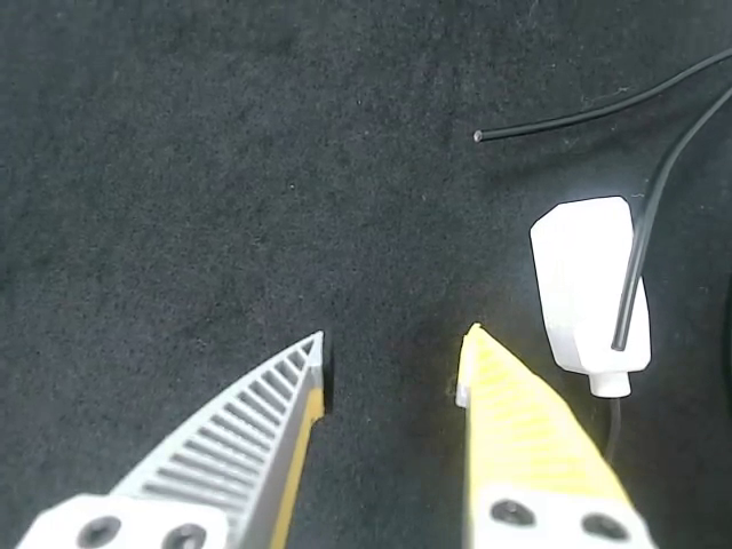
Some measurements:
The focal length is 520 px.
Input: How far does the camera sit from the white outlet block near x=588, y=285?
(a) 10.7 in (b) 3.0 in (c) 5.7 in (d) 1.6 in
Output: c
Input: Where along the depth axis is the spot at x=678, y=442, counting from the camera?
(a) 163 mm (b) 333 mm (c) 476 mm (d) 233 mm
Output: a
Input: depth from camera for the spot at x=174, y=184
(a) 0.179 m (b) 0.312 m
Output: a
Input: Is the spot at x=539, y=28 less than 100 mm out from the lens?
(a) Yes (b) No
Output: b
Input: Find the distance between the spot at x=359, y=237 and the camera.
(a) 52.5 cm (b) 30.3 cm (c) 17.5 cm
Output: c
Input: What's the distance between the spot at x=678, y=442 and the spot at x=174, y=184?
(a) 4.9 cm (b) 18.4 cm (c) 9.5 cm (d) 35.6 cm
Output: b
